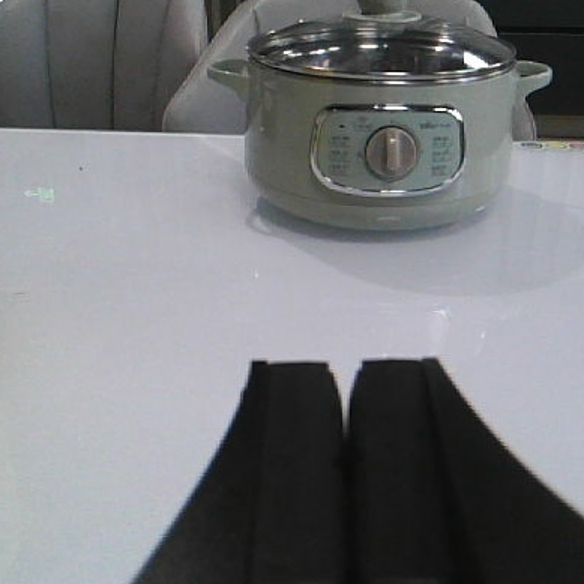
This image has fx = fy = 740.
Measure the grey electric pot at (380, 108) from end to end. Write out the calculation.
Real size: about 25.4 cm
Edges: (249, 42), (498, 185)
Apparent size = sqrt((498 - 249)^2 + (185 - 42)^2) = 287 px
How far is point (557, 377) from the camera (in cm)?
45.0
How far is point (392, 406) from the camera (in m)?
0.108
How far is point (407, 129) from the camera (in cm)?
56.4
